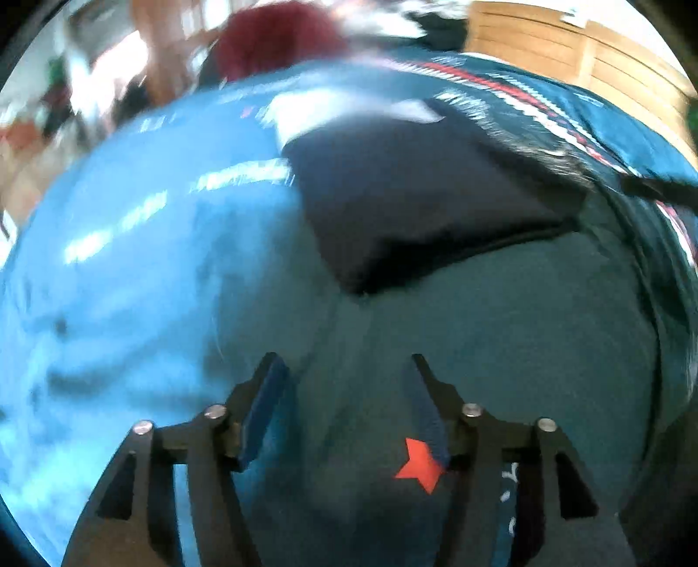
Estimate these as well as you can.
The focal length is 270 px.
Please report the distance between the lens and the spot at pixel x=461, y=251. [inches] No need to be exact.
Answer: 6 in.
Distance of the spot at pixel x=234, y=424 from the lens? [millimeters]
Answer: 70 mm.
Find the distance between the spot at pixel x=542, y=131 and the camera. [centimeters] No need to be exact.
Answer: 29 cm.
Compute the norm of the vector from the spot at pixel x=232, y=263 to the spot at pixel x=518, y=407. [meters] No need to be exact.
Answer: 0.18 m.
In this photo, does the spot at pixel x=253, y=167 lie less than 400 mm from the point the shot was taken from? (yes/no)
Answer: Yes.
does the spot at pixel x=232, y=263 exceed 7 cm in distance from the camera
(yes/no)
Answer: Yes.
